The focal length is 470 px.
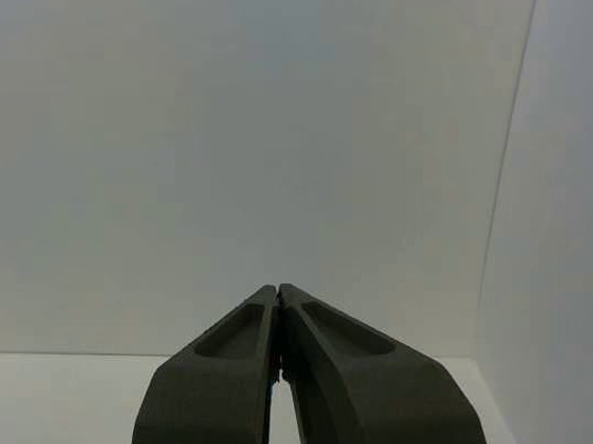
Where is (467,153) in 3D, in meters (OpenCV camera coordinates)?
(0.199, -0.081, 0.573)

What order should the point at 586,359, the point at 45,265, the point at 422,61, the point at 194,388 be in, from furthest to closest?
the point at 45,265 → the point at 422,61 → the point at 586,359 → the point at 194,388

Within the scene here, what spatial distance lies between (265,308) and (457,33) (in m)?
0.496

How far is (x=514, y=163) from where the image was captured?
56.7 centimetres

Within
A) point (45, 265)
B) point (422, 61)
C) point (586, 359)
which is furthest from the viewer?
point (45, 265)

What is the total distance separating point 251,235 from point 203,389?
51.7cm

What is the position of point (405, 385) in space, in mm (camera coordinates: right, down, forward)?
(17, 27, 78)

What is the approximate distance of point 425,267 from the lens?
62.6 cm

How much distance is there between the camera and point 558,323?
507 millimetres

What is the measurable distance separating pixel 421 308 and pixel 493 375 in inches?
4.62

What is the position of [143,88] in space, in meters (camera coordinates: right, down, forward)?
(-0.175, -0.153, 0.522)

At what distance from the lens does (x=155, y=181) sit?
1.839 feet

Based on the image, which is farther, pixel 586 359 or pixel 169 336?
pixel 169 336

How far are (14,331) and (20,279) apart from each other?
0.088 metres

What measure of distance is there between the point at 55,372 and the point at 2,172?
0.281m

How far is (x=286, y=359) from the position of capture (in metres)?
0.128

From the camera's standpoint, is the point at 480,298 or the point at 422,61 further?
the point at 480,298

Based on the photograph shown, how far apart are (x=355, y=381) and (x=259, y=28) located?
0.488 metres

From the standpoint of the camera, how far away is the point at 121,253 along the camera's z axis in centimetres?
59.4

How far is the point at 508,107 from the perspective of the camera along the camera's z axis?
559 millimetres

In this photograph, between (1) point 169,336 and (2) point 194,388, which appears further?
(1) point 169,336

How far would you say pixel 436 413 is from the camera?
7.3 cm

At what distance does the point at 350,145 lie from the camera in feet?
1.827
